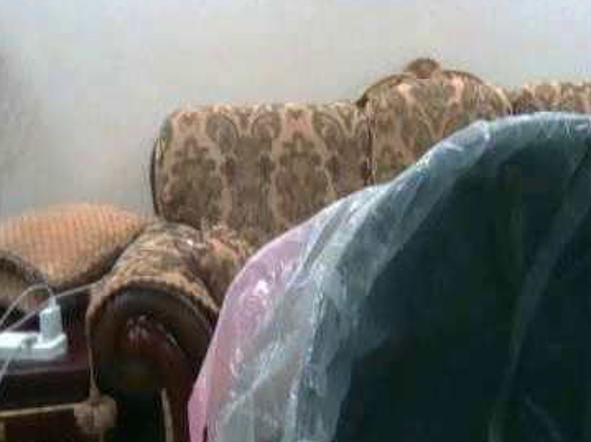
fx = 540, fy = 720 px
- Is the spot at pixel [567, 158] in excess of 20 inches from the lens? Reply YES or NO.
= NO
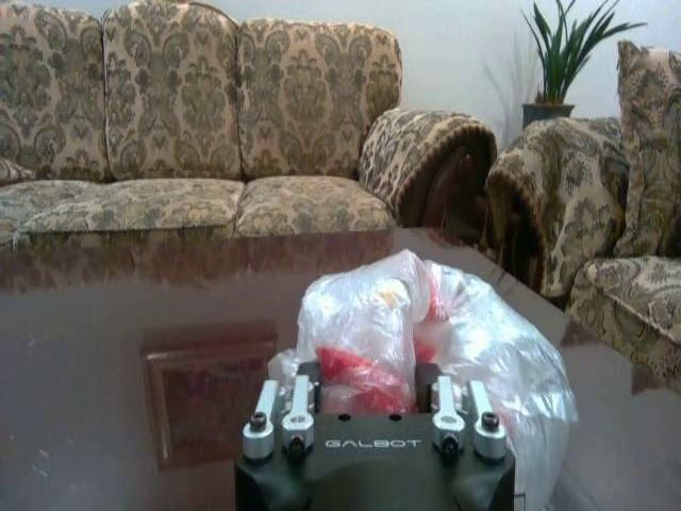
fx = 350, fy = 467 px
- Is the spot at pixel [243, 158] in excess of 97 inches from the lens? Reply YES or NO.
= NO
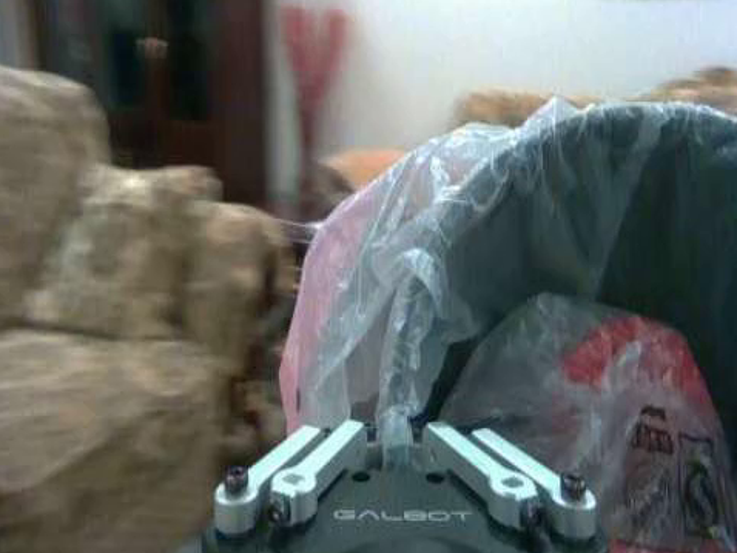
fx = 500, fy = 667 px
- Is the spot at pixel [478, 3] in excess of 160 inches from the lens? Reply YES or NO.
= NO
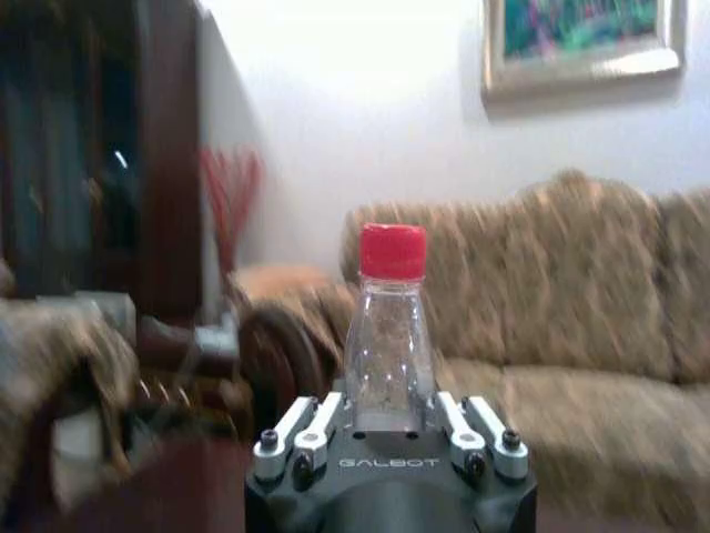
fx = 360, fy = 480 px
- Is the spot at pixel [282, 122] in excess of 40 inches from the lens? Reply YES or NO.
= YES
